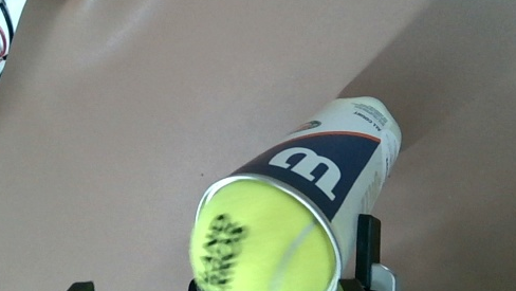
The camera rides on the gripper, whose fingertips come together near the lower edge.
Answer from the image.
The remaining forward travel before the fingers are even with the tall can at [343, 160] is 63 millimeters.
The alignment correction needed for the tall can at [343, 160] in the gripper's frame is 65 millimeters right and 41 millimeters up.
